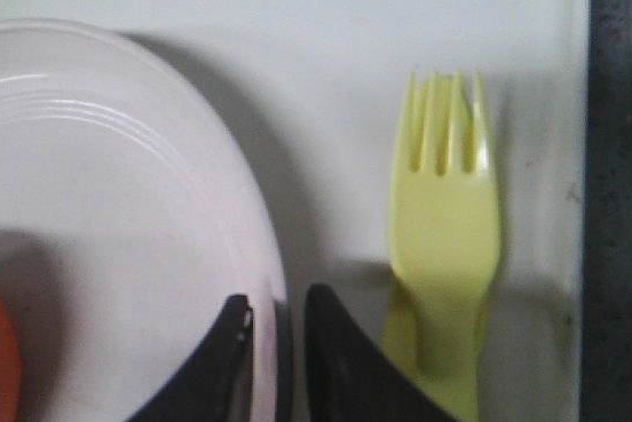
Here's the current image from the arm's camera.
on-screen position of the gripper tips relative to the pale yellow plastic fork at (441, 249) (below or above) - below
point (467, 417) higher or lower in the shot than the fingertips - lower
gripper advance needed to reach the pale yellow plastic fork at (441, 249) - 1.5 cm
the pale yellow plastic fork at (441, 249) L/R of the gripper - right
